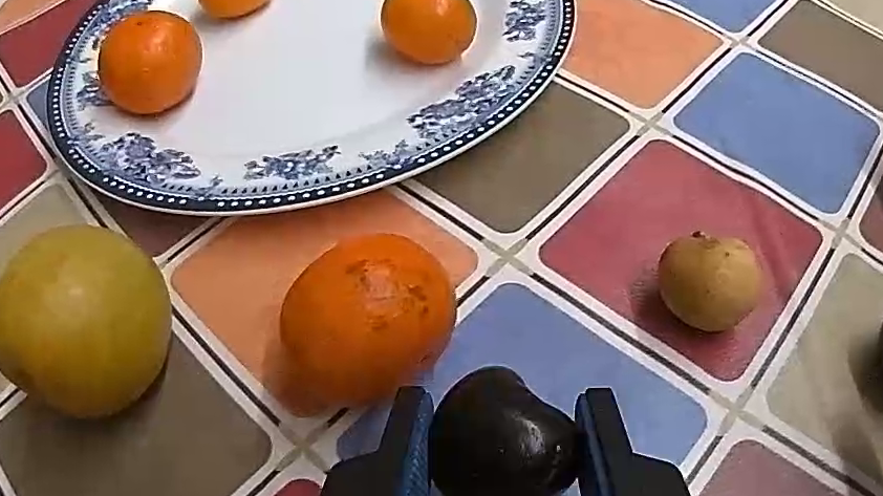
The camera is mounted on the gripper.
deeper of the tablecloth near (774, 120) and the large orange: tablecloth
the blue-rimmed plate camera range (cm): 18.3
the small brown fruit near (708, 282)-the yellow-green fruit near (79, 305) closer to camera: yellow-green fruit
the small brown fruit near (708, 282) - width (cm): 3.0
